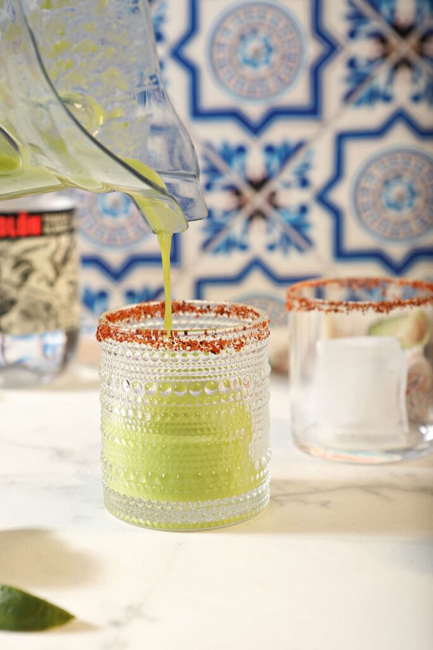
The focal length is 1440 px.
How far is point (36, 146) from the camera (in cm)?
67.2
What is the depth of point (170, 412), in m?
0.70
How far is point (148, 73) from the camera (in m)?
0.72
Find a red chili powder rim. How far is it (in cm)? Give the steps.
Pixel: (189, 336)
Edges: (99, 326), (267, 326)
Apparent size = 267 - 99 = 168 px
Real size ~ 8.3 cm
Depth = focal length * real size / apparent size = 1440 * 8.3 / 168 = 71.1 cm
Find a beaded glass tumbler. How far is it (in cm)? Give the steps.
Pixel: (184, 414)
Edges: (184, 303), (186, 529)
Apparent size = sqrt((186 - 184)**2 + (529 - 303)**2) = 226 px
Real size ~ 11.0 cm
Depth = focal length * real size / apparent size = 1440 * 11.0 / 226 = 70.1 cm
